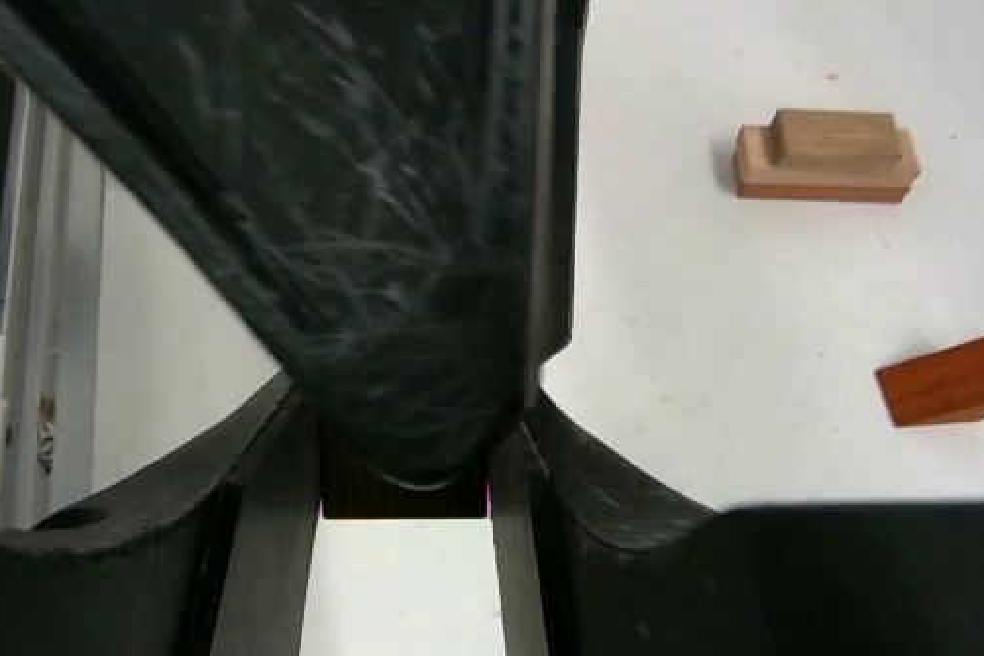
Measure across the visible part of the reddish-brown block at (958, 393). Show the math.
Real span: about 3.3 cm
Edges: (945, 350), (967, 421)
Apparent span = sqrt((967 - 945)^2 + (421 - 350)^2) = 74 px
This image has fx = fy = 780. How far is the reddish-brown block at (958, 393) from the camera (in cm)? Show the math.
Depth = focal length * real span / apparent span = 780 * 3.3 / 74 = 34.8 cm
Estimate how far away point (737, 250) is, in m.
0.416
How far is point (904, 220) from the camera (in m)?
0.421
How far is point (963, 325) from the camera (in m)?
0.389
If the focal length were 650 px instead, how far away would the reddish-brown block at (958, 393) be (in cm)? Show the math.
Depth = focal length * real span / apparent span = 650 * 3.3 / 74 = 29.0 cm
